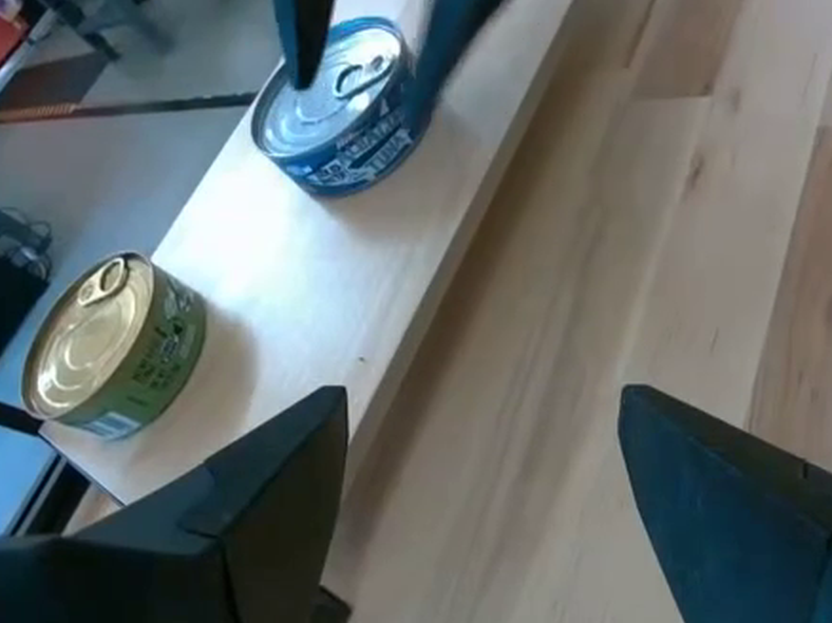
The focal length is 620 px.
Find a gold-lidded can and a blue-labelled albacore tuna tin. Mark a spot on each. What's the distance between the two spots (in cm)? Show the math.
Gold-lidded can: pixel (116, 348), depth ≈ 26.8 cm
Blue-labelled albacore tuna tin: pixel (331, 132), depth ≈ 26.9 cm
Gap in the image plane ≈ 13.3 cm
Depth gap = 26.9 − 26.8 = 0.1 cm
Total distance = √(gap in the image plane² + depth gap²) = √(13.3² + 0.1²) = 13.3 cm
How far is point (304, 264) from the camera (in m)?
0.28
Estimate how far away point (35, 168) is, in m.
3.24
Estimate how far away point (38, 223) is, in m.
2.88
